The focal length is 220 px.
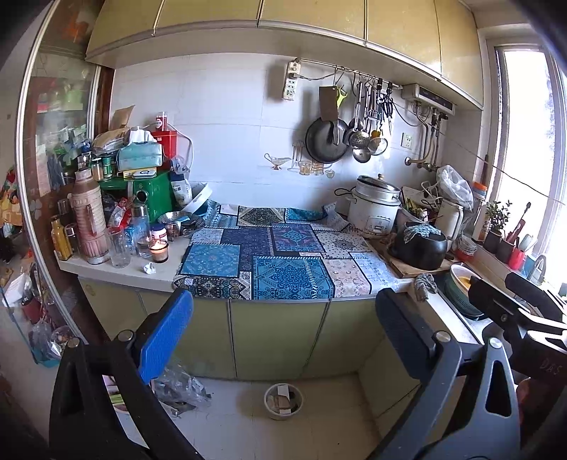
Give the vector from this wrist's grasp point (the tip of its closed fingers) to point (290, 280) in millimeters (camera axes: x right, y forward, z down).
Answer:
(21, 538, 127)

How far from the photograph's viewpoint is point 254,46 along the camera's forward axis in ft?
2.186

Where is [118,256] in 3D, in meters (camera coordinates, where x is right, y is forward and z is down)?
(-0.549, 0.566, 0.093)

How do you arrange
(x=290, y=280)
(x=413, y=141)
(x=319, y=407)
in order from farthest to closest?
(x=413, y=141) → (x=319, y=407) → (x=290, y=280)

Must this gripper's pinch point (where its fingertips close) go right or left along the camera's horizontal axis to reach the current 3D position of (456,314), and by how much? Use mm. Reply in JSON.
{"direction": "right", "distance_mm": 581}

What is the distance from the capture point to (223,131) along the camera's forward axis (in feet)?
2.979

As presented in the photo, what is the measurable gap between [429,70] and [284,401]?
5.108 feet

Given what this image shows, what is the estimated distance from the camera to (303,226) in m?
1.034

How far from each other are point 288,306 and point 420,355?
2.146 feet

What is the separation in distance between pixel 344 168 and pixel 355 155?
10.4cm

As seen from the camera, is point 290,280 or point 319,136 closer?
point 290,280

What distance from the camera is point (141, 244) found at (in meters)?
0.639

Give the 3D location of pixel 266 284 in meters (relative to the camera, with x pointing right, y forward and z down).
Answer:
(-0.052, 0.636, 0.167)

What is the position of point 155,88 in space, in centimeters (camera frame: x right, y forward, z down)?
(-61.8, 74.9, -68.0)

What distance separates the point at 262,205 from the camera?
1.103 m

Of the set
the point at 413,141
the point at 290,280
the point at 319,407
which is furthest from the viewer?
the point at 413,141

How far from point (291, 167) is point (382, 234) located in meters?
0.548

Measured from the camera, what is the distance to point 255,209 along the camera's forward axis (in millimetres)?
1119

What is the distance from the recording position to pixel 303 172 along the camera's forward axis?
1.057 metres

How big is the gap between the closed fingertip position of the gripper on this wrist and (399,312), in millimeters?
70

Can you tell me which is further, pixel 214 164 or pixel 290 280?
pixel 214 164

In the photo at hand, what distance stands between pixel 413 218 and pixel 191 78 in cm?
126.1

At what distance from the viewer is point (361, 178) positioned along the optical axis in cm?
96.4

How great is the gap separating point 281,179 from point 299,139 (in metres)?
0.217

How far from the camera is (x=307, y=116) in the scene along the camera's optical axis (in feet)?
3.046

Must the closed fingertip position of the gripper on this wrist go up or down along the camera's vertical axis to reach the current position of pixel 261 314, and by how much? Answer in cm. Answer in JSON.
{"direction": "down", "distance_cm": 25.4}
